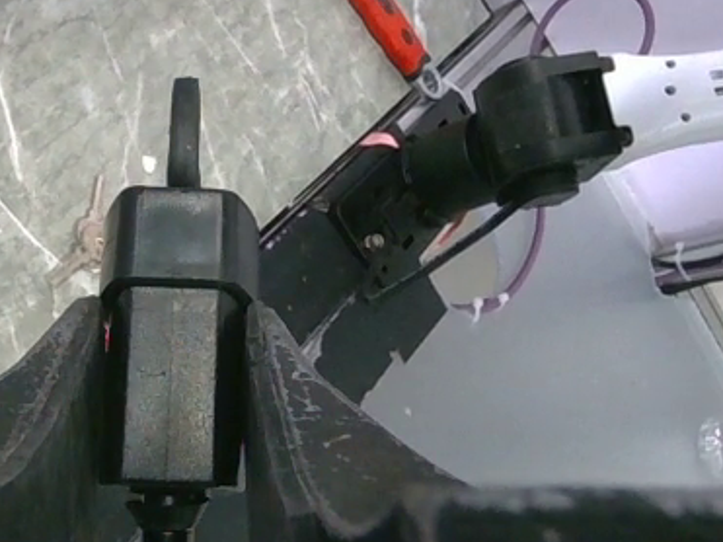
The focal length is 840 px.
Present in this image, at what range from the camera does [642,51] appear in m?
0.798

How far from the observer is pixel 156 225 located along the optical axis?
5.18 inches

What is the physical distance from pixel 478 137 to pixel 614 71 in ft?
0.293

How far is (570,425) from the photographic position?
0.700 m

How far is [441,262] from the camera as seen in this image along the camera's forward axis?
0.586 meters

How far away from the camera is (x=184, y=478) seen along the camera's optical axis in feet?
0.401

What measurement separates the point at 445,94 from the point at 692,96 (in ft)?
0.664

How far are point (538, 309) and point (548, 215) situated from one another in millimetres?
93

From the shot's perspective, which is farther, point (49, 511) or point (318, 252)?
point (318, 252)

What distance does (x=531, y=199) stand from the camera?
538 mm

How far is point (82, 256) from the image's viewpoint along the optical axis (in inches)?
16.37

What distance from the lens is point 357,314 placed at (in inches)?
21.62

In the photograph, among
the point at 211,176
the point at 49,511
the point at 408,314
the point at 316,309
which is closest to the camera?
the point at 49,511

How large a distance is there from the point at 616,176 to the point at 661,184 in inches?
1.68

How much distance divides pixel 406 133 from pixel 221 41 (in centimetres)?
16.8

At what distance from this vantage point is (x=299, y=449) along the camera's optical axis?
0.278ft

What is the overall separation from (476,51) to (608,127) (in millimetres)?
251

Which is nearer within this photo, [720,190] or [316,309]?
[316,309]

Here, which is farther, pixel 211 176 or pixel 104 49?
pixel 211 176

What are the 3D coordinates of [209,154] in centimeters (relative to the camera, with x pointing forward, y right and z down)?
(49.6, -9.2, -7.0)

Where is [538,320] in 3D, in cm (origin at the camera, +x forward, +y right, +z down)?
(70.5, 13.6, 3.8)

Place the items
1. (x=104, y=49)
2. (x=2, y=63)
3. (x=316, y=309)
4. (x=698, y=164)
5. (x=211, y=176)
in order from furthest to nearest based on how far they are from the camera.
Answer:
(x=698, y=164)
(x=316, y=309)
(x=211, y=176)
(x=104, y=49)
(x=2, y=63)

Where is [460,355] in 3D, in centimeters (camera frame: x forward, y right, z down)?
(61.8, 6.7, 5.9)
